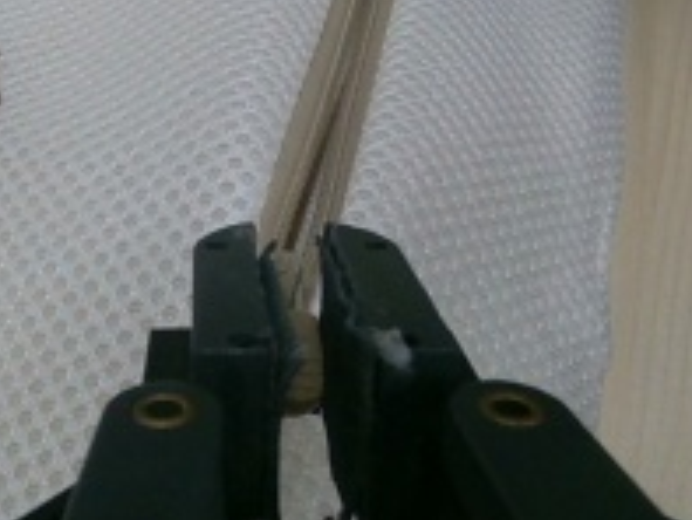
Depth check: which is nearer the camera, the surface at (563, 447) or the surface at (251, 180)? The surface at (563, 447)
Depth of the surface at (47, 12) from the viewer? 6.9 inches
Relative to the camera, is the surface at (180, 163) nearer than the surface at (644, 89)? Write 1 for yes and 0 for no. 1
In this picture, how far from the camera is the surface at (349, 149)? 6.7 inches
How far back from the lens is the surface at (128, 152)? 6.4 inches
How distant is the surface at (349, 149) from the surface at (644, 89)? 3.4 inches
